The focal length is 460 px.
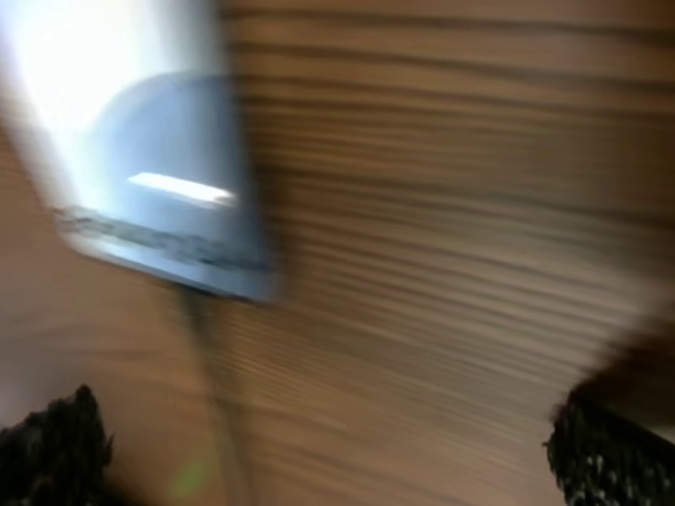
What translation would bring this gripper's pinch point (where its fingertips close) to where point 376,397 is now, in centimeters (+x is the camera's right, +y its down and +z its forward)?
(1.0, 0.6, 3.3)

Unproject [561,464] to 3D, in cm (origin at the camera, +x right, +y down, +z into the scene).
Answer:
(4.8, 4.6, 9.7)

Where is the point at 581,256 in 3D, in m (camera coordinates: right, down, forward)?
(0.042, 0.001, 0.077)

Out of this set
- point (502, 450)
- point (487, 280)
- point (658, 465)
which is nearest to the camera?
point (658, 465)

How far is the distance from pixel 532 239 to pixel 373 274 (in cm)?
3.6

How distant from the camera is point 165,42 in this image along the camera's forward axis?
96mm

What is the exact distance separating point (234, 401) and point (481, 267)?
0.400 ft

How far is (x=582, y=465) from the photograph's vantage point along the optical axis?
8.8cm

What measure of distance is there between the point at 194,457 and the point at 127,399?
0.05 meters

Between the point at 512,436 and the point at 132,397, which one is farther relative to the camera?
the point at 132,397

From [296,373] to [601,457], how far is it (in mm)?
86

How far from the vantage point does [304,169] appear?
0.317ft

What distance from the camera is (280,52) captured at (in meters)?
0.09

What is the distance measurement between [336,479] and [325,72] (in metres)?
0.14

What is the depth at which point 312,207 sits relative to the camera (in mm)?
101

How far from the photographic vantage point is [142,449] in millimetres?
271

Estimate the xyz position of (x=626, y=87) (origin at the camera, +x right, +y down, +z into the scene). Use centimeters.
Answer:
(3.9, -2.3, 6.1)

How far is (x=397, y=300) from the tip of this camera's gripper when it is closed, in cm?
2.8

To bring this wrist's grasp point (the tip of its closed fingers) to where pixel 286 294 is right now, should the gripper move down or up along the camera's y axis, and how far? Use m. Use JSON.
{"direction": "up", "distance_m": 0.023}

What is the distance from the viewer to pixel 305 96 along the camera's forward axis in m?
0.09

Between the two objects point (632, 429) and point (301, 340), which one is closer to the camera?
point (632, 429)

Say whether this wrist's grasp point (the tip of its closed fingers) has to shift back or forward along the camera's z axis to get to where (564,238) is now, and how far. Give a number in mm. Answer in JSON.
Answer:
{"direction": "back", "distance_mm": 18}

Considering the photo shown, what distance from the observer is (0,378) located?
372mm

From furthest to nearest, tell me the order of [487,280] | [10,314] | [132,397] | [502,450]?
[10,314]
[132,397]
[502,450]
[487,280]

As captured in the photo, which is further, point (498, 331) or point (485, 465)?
point (485, 465)

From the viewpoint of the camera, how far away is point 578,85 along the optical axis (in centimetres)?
6.4
